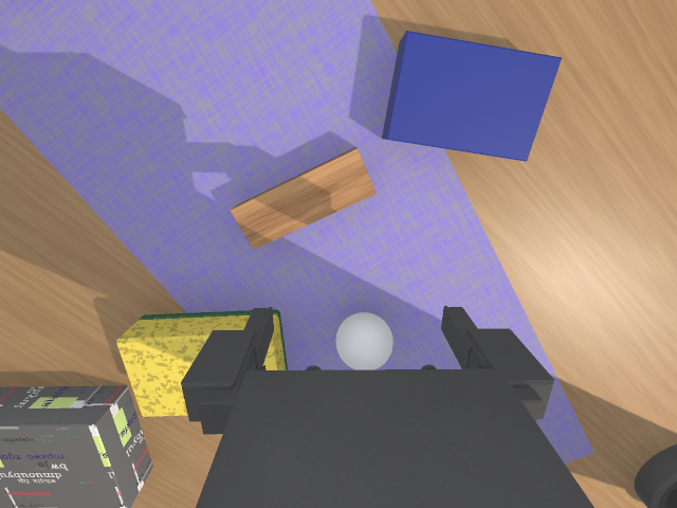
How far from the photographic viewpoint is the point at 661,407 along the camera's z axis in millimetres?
273

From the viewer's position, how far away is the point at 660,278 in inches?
9.10

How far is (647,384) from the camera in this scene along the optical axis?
264 mm

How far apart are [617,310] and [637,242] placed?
5.3cm

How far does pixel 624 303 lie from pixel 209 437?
352mm

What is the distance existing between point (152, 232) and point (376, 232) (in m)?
0.152

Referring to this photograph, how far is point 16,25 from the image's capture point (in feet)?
0.587

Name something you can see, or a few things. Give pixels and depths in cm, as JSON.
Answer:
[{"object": "sponge", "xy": [175, 349], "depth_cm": 21.5}, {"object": "box", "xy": [468, 95], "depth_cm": 16.9}, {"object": "block", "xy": [304, 199], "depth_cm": 19.4}, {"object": "ball", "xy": [364, 341], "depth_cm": 20.8}]

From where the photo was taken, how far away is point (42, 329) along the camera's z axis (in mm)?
249

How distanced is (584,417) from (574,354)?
0.230 ft

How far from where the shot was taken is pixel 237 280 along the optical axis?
0.233m

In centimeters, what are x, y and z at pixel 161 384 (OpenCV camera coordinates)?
(-12.3, 9.1, 22.5)

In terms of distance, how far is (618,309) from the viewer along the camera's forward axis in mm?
240

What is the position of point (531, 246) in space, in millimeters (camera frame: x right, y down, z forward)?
(133, -5, 223)

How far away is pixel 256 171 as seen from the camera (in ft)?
0.676

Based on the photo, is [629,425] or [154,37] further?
[629,425]

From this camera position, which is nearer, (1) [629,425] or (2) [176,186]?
(2) [176,186]

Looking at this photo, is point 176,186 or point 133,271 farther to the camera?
point 133,271
